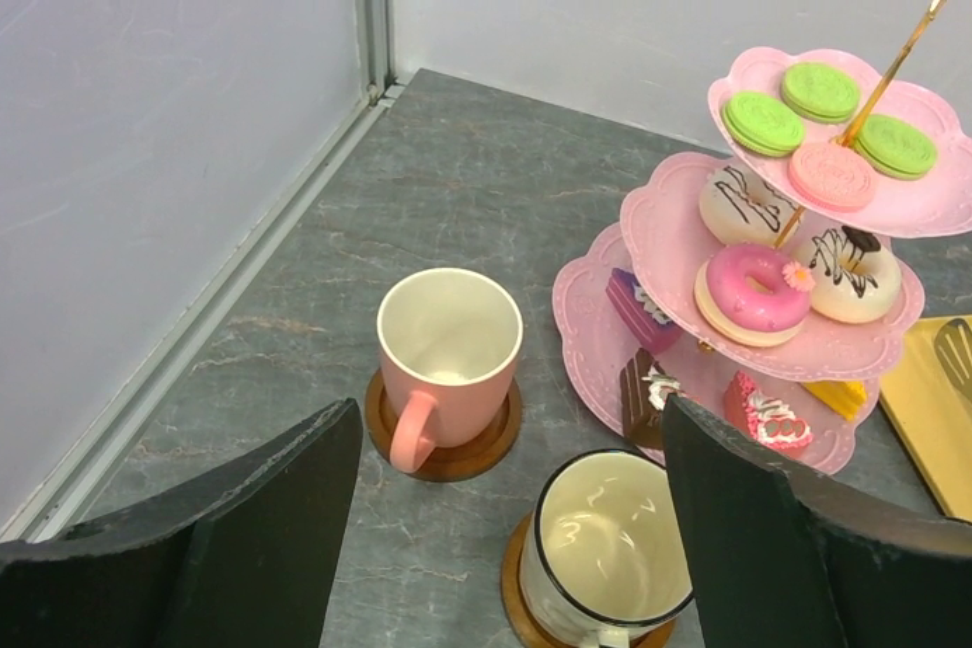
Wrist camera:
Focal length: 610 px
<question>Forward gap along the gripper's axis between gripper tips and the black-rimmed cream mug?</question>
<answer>Something like 1.8 inches.</answer>
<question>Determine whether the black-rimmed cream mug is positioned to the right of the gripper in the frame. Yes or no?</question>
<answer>yes</answer>
